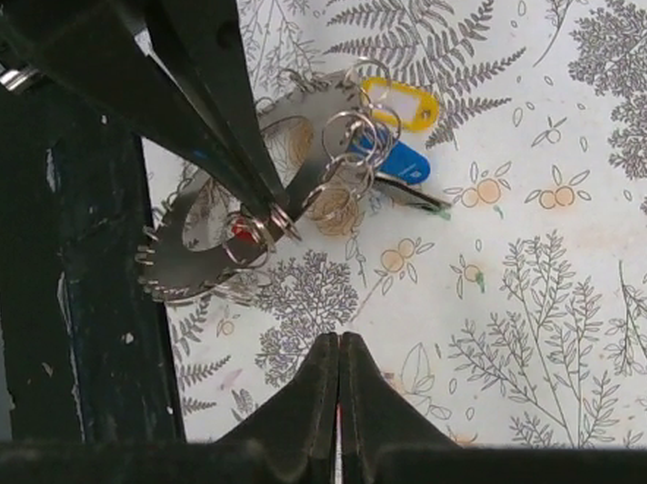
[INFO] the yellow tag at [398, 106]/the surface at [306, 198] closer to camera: surface at [306, 198]
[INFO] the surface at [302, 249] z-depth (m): 0.32
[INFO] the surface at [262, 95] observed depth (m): 0.35
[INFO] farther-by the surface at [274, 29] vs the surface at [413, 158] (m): 0.06
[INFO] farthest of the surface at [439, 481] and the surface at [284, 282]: surface at [284, 282]
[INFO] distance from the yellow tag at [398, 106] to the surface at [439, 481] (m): 0.30
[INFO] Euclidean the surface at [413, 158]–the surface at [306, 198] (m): 0.09
